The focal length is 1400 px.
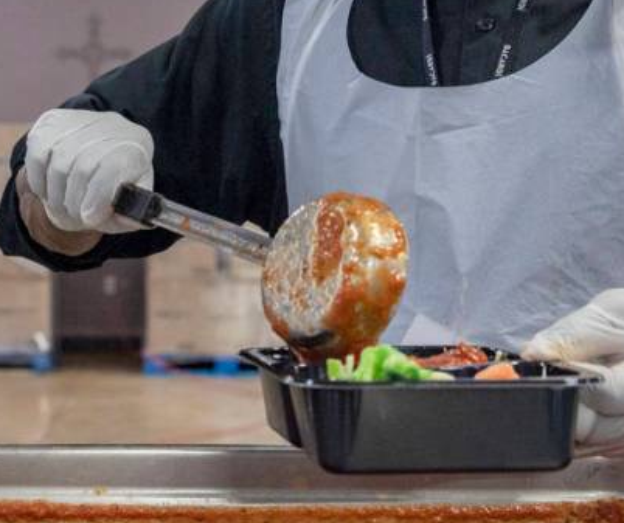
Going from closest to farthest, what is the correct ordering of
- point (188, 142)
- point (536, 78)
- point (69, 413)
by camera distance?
point (536, 78), point (188, 142), point (69, 413)

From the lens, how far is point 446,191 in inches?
65.1

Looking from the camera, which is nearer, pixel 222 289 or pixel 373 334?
pixel 373 334

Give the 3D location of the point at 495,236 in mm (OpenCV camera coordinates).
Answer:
(213, -30, 1642)

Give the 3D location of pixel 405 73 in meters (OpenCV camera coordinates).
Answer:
(0.12, -0.23, 1.74)

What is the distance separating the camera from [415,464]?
43.5 inches

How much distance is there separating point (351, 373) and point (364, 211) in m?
0.18

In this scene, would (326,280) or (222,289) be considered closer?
(326,280)

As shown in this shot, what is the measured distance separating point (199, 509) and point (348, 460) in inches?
12.8

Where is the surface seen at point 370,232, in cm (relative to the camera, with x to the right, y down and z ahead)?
(5, -3, 125)

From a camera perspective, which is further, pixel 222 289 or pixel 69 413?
pixel 222 289

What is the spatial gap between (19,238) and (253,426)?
5.86 metres

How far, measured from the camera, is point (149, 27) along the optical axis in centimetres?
1081

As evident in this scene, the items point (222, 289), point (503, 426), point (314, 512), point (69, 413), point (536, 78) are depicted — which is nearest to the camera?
point (503, 426)

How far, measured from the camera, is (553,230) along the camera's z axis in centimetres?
162

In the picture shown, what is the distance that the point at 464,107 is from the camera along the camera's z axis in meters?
1.65

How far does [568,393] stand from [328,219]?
0.29 meters

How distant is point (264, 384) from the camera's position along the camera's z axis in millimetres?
1308

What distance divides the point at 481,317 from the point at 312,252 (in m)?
0.42

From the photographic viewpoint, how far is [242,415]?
797 centimetres

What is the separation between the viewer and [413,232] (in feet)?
5.55

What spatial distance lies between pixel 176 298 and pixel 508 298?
26.1 feet

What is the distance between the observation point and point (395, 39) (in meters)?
1.77
